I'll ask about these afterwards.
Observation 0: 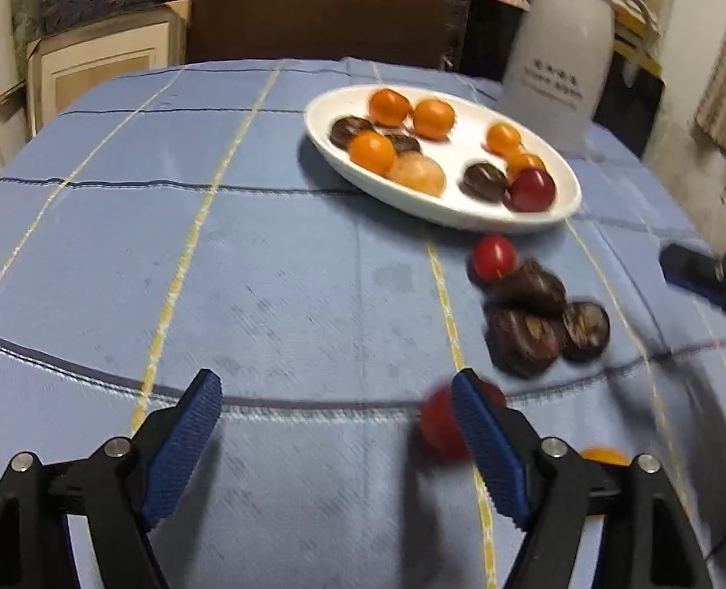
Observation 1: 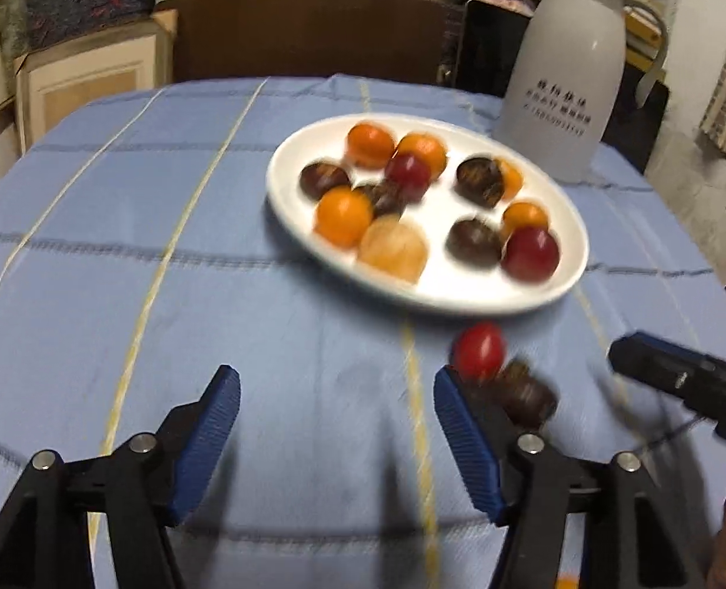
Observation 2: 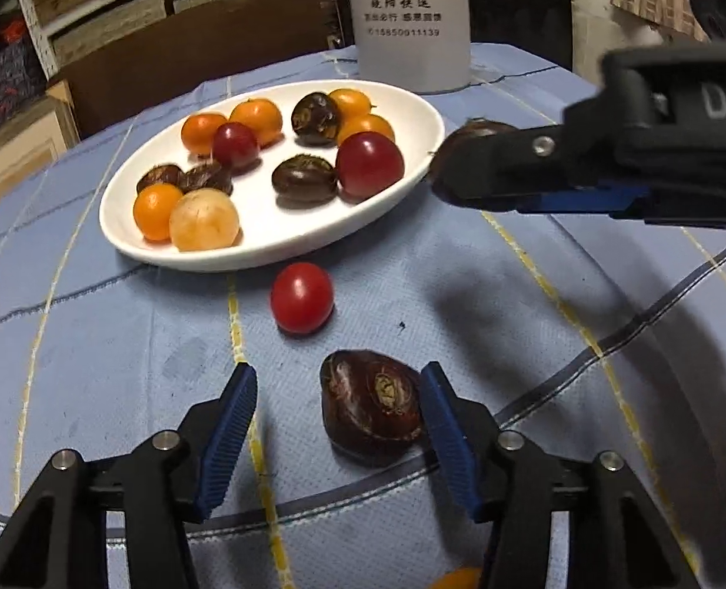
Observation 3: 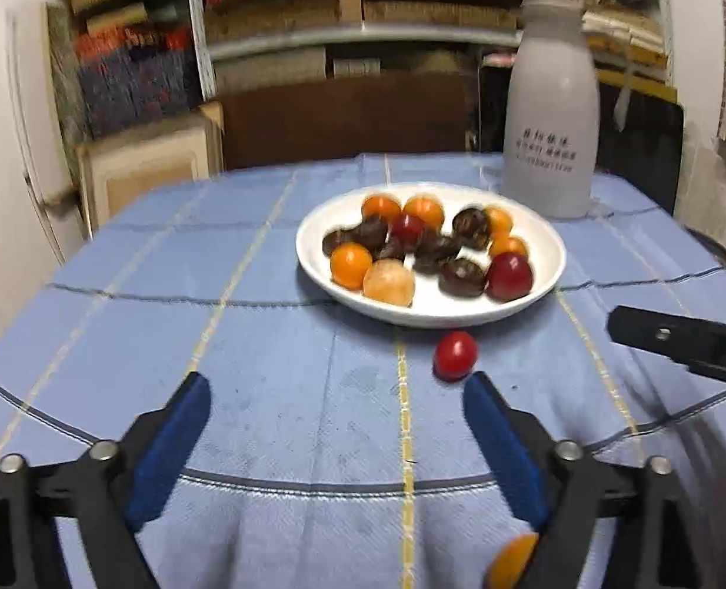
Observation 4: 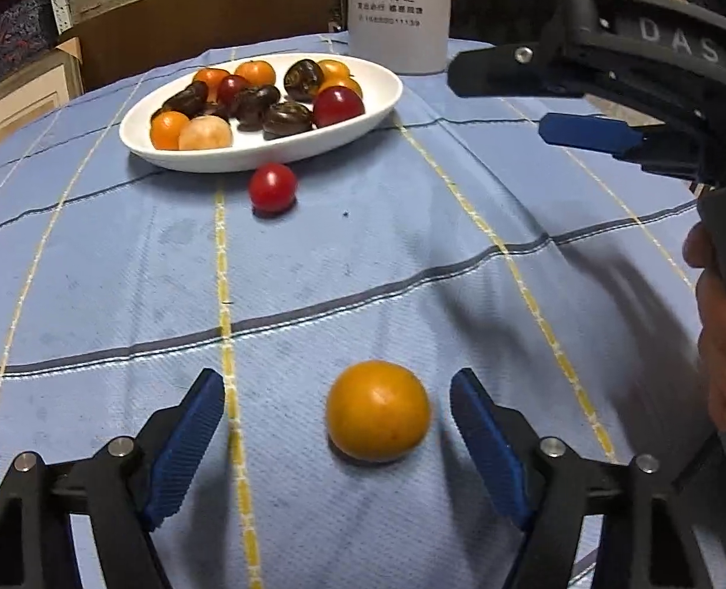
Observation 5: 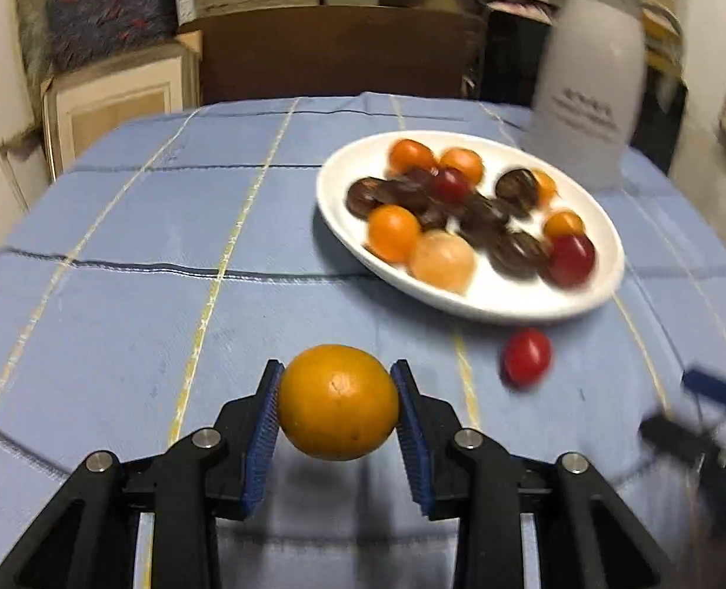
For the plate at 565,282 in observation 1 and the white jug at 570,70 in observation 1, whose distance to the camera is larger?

white jug

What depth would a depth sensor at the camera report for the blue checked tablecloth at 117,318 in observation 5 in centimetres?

20.7

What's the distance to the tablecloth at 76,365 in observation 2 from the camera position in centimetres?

16.1

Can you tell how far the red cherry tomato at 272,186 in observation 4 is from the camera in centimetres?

19.8

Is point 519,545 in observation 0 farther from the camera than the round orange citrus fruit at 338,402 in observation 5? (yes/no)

yes

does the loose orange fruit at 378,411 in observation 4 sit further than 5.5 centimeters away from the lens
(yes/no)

yes

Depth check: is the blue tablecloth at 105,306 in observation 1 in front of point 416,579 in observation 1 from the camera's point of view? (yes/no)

no

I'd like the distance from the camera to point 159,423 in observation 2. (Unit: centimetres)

14.0

